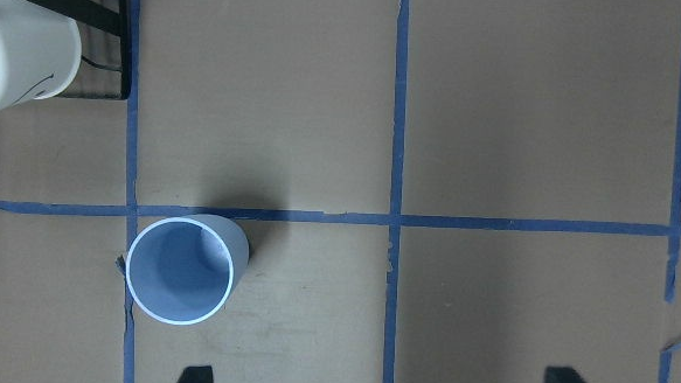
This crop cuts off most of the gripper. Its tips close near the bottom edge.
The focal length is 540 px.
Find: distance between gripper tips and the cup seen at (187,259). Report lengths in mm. 346 millimetres
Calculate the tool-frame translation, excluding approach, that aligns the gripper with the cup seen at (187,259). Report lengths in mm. 141 millimetres to the left, 42 millimetres down
